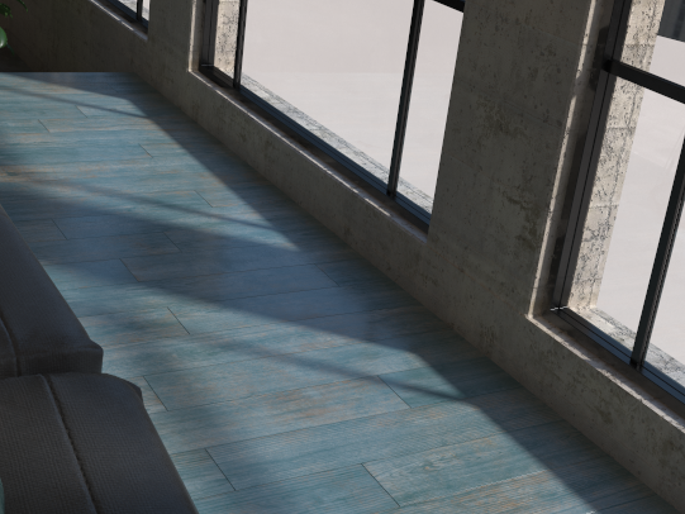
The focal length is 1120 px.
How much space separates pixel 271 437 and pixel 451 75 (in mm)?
1163

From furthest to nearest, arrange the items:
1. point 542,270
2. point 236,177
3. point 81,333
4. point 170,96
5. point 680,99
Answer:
point 170,96 > point 236,177 > point 542,270 > point 680,99 > point 81,333

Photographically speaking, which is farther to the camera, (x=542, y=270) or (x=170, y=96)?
(x=170, y=96)

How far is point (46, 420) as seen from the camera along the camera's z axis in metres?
1.14

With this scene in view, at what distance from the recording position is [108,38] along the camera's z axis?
530cm

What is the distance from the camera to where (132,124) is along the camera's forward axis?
4320mm

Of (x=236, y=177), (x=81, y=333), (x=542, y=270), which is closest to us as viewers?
(x=81, y=333)

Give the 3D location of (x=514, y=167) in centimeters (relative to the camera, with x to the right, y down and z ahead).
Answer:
(42, -22, 271)

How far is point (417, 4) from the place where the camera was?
313 centimetres

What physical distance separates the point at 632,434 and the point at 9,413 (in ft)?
5.34

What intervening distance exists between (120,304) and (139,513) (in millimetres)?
1942

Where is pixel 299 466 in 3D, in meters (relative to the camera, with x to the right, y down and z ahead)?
(-0.09, 0.43, 2.33)

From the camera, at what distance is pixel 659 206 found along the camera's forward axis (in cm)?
240

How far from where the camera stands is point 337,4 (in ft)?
11.6

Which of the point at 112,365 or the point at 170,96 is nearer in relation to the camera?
the point at 112,365

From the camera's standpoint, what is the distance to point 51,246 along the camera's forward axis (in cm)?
320

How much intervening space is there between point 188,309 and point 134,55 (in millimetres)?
2366

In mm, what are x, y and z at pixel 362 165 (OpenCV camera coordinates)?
(64, -286, 3496)

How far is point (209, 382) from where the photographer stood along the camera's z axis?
8.54 feet

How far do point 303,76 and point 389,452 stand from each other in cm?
173

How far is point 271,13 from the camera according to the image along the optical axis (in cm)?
396

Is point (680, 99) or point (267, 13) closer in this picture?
point (680, 99)

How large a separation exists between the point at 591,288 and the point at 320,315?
750 mm
